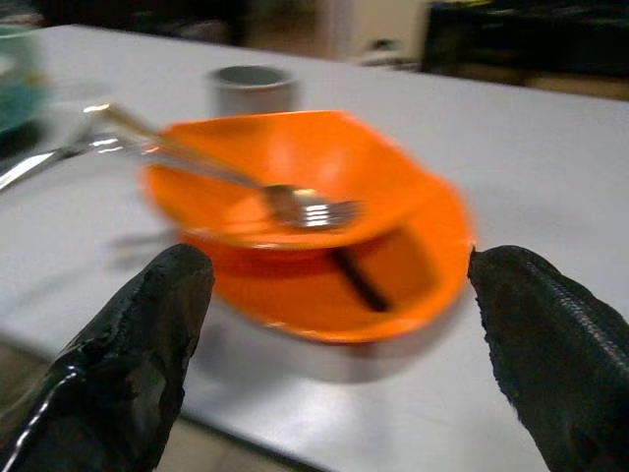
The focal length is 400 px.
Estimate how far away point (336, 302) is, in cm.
23.9
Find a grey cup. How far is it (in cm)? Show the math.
Pixel: (251, 89)
Opposite edges: (210, 92), (298, 86)
Span in the image = √((298 − 210)² + (92 − 86)²) = 88 px
Actual span ≈ 7.9 cm
Depth = focal length × actual span / span in the image = 400 × 7.9 / 88 = 35.9 cm
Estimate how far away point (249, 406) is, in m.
0.190
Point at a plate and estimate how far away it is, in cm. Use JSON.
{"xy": [394, 295], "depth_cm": 24.4}
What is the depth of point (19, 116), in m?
0.381
